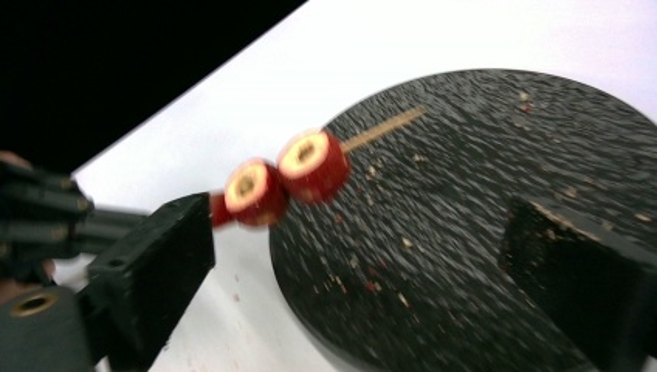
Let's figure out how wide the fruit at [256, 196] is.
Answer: 3.1 cm
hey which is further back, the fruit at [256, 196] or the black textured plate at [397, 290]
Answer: the black textured plate
